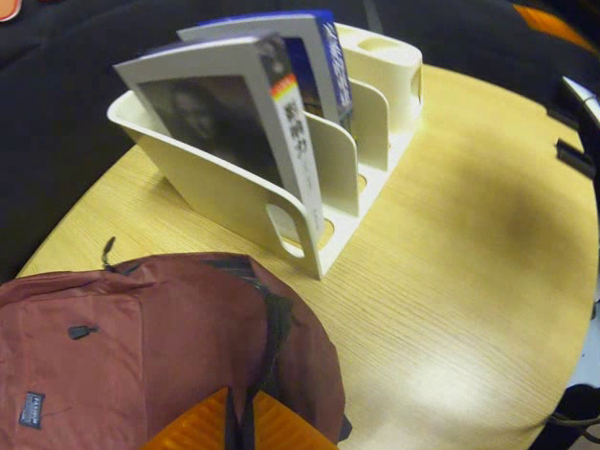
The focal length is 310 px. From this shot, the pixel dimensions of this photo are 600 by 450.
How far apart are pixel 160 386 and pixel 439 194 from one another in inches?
15.48

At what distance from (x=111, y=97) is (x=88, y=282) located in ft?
1.218

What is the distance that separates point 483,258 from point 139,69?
1.309 ft

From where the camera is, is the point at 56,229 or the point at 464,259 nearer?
the point at 464,259

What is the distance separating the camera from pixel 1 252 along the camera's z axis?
1.074 ft

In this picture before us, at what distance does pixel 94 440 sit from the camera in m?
0.169

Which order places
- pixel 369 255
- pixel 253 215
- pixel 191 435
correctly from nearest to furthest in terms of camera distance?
pixel 191 435 → pixel 253 215 → pixel 369 255

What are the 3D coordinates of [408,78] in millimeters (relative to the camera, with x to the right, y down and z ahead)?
(150, -217, 338)

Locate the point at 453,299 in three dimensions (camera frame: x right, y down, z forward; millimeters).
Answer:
(163, 77, 281)

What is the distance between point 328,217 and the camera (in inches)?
13.74

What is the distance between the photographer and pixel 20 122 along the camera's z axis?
0.905 feet

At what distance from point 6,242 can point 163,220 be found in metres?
0.294

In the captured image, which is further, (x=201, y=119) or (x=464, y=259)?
(x=464, y=259)

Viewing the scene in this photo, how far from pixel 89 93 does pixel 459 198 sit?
559mm

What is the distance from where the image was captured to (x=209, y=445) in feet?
0.242

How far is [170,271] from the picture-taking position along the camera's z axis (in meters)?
0.267

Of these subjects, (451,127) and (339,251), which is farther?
(451,127)

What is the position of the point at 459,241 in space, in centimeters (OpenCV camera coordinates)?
(18.6, 1.4, 31.9)

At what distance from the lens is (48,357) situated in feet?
0.688

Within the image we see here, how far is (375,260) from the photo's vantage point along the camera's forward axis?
317 millimetres

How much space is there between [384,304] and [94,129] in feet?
1.717

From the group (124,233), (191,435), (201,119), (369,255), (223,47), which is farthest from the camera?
(124,233)

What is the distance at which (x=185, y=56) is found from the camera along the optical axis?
0.580ft
